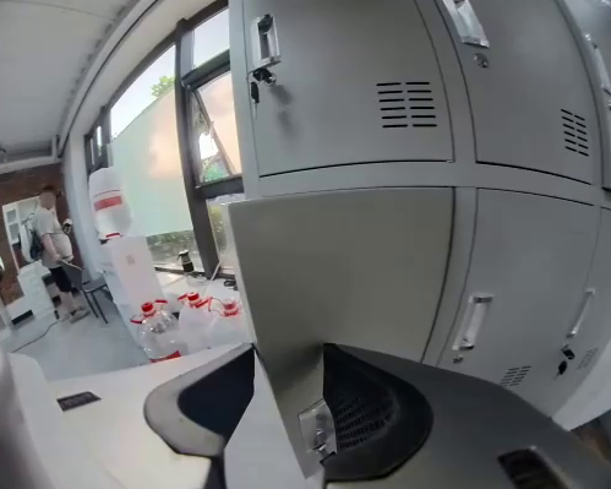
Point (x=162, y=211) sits 1.39 meters from the camera.
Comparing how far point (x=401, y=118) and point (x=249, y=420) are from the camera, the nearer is point (x=401, y=118).
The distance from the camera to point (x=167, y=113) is 1.09 meters.
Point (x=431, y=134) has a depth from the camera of 0.18 meters.
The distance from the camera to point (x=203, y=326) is 0.76 meters.
